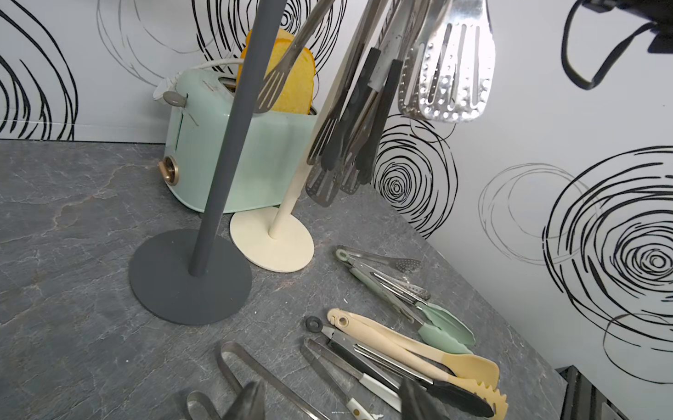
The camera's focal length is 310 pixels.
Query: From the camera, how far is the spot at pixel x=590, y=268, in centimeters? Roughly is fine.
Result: about 59 cm
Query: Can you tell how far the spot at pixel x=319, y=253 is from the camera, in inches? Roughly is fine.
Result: about 20 in
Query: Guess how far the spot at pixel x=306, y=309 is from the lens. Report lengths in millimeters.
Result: about 420 mm
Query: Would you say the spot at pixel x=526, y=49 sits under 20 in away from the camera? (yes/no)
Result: no
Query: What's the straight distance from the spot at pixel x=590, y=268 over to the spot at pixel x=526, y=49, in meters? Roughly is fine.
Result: about 0.41 m
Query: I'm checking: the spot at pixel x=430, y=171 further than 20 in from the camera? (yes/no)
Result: yes
